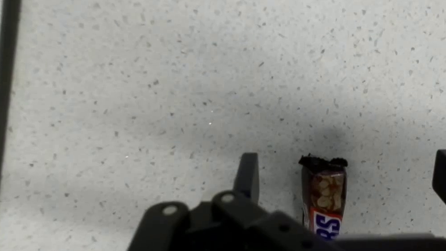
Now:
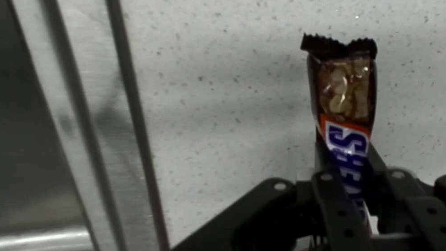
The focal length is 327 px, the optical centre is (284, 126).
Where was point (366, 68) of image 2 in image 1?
moved
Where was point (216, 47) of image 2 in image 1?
[89, 173]
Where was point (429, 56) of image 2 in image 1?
hidden
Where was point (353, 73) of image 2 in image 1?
moved
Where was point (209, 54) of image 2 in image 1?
[80, 176]
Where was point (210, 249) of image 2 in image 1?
on the gripper
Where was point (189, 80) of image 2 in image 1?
[54, 193]
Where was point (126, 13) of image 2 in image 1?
[9, 126]
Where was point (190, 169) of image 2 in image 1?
out of view
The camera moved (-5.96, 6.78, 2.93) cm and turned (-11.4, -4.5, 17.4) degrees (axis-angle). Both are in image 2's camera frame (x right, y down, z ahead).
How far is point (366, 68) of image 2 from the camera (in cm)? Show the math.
In image 1: it moved, so can't triangulate
Estimated depth ≈ 13.4 cm
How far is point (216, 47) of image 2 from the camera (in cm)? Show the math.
In image 1: (89, 173)
Lens distortion: small
With the camera's turn undone = (89, 173) rotated by (11.4, 4.5, -17.4) degrees = (138, 157)
Shift in y = 157 − 47 = 110 px
Pixels from centre = 157 − 126 = 31 px
Depth = (focal length × move down − pixels from centre × move ahead) / shift = (327 × 6.78 − 31 × 2.93) / 110 = (2217.06 − 90.83) / 110 = 2126.23 / 110 = 19.3 cm
